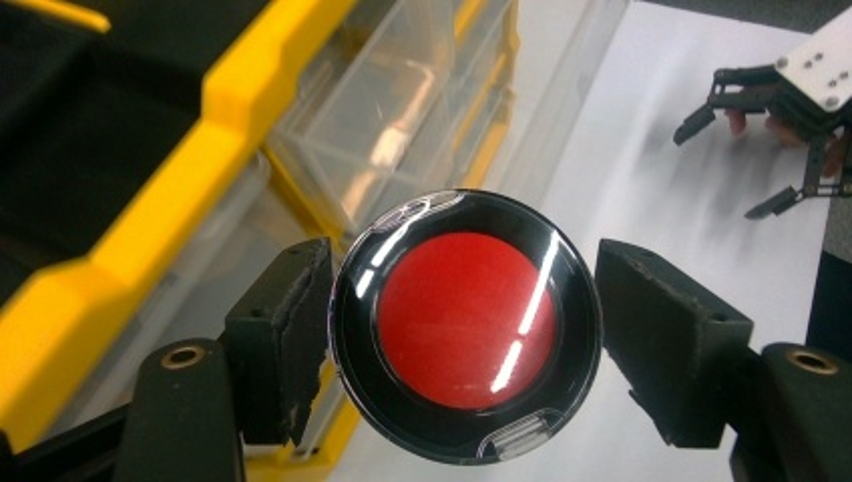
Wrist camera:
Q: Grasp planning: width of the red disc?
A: Approximately 0.034 m
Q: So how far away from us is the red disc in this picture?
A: Approximately 0.084 m
